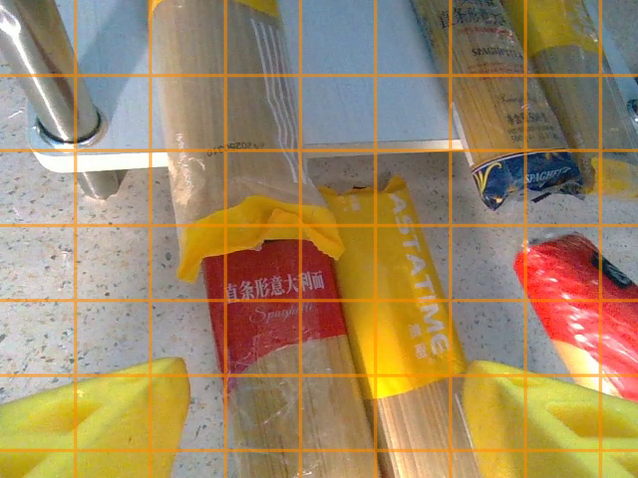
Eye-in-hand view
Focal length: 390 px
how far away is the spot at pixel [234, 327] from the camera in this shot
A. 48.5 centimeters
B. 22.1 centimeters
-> B. 22.1 centimeters
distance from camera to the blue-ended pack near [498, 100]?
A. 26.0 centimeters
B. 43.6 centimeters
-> A. 26.0 centimeters
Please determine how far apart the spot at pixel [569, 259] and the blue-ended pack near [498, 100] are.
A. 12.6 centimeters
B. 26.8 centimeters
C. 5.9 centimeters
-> A. 12.6 centimeters
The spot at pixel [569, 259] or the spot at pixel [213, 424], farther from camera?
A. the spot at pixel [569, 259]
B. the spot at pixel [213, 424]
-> B. the spot at pixel [213, 424]
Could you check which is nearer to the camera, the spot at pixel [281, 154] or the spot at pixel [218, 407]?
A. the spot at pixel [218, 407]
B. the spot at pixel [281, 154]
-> B. the spot at pixel [281, 154]
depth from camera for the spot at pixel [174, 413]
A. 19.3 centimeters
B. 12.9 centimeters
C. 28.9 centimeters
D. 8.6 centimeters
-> D. 8.6 centimeters
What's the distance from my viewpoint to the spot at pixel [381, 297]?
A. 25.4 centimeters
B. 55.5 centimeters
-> A. 25.4 centimeters
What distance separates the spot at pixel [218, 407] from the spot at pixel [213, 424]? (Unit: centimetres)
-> 0.9 centimeters
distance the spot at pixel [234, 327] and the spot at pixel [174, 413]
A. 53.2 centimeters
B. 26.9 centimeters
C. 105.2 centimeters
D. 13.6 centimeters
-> D. 13.6 centimeters
